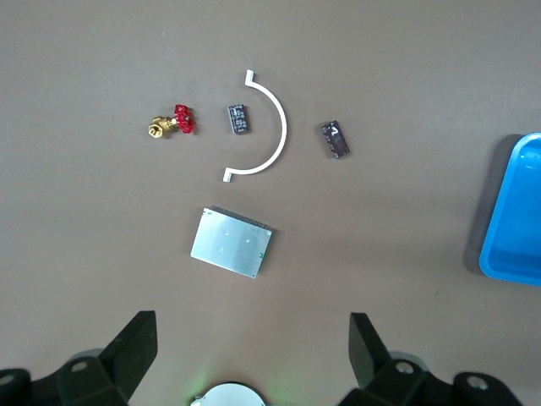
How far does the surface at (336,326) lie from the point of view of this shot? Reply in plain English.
Along the camera's viewing axis, the surface at (336,326) is 26.1 in out.

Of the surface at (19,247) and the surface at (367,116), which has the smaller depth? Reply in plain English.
Looking at the surface at (19,247) and the surface at (367,116), what sits nearer the lens is the surface at (367,116).

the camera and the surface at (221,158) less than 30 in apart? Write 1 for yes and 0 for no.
1

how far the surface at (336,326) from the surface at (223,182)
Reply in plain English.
The vector from the surface at (336,326) to the surface at (223,182) has a length of 14.4 in.

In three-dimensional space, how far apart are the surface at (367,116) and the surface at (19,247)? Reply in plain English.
Straight-line distance, the surface at (367,116) to the surface at (19,247): 29.0 in.

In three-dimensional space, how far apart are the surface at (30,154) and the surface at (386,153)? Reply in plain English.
The estimated distance from the surface at (386,153) to the surface at (30,154) is 26.6 in.

